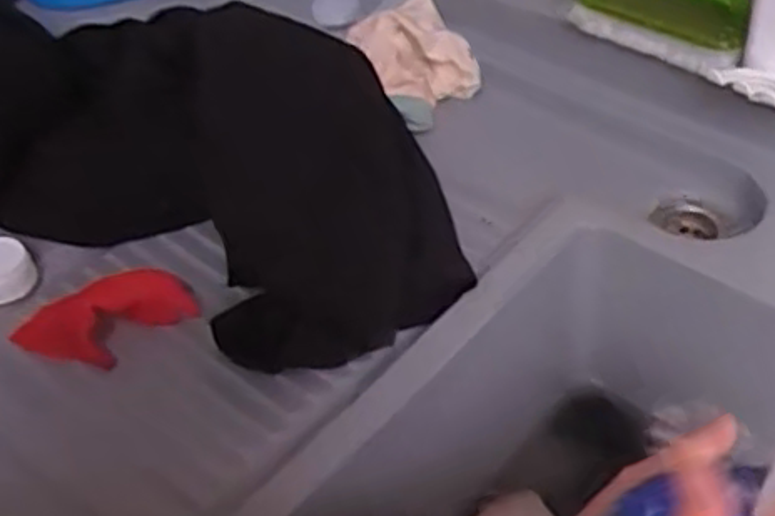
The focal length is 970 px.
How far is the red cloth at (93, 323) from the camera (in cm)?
60.7
